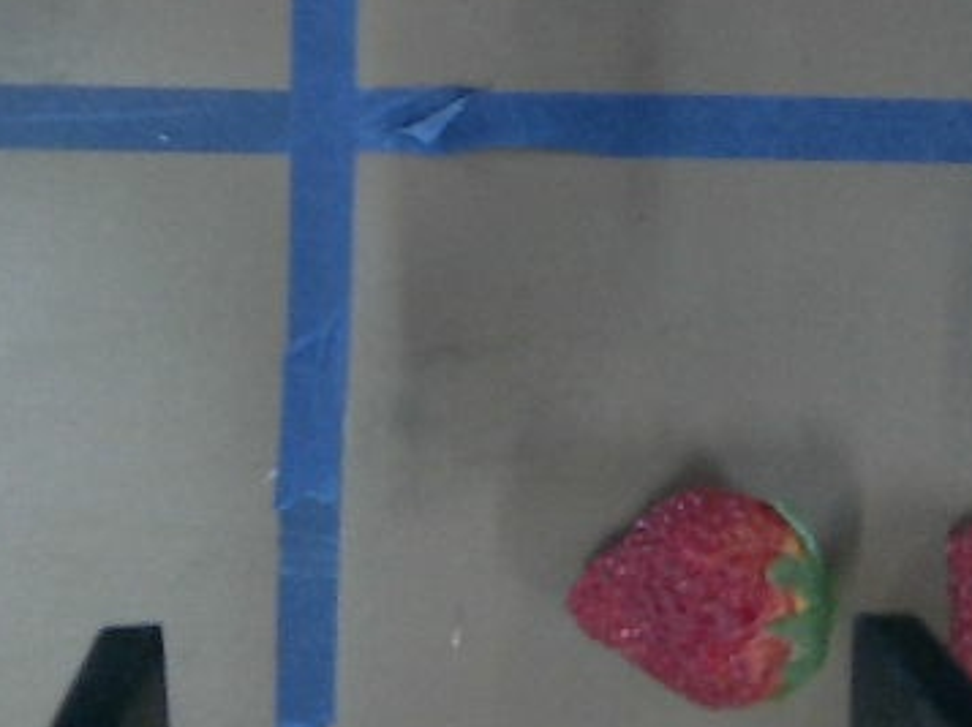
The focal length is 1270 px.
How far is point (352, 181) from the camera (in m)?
0.195
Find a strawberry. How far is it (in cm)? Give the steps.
Pixel: (709, 592)
Endpoints: (626, 535), (821, 659)
Apparent size = √((821 − 626)² + (659 − 535)²) = 231 px
Actual size ≈ 3.3 cm
Distance from the camera = focal length × actual size / apparent size = 1270 × 3.3 / 231 = 18.1 cm
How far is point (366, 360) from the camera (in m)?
0.201
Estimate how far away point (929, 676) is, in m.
0.131
